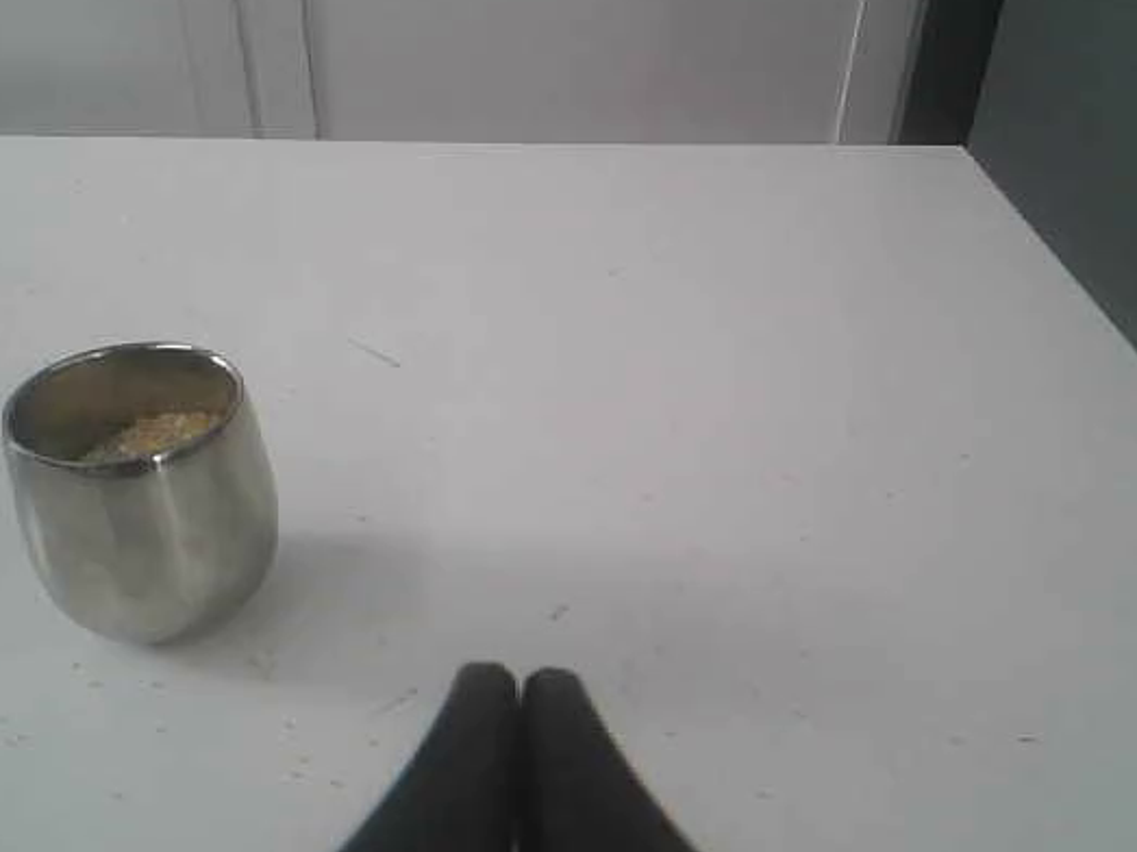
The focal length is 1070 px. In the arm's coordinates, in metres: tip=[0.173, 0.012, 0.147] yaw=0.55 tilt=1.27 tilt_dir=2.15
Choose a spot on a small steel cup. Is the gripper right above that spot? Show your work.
Small steel cup: pixel (146, 544)
Spot straight below the gripper: below the picture
Gap right in the picture ≈ -0.110 m
Gap up in the picture ≈ 0.152 m
Picture right, in the arm's axes = (cos(yaw), sin(yaw)) = (cos(0.55), sin(0.55)) = (0.853, 0.523)
Picture up, in the arm's axes = (-sin(yaw), cos(yaw)) = (-0.523, 0.853)
Move = gap right · picture right + gap up · picture up = -0.110 · (0.853, 0.523) + 0.152 · (-0.523, 0.853) = (-0.173, 0.072) m
New position = tip + move = (0.173, 0.012) + (-0.173, 0.072) = (0.000, 0.084) m
Distance to move = √((-0.173)² + 0.072²) = 0.187 m
Lined up (within 0.02 m)? 0.187 ≥ 0.02, so no
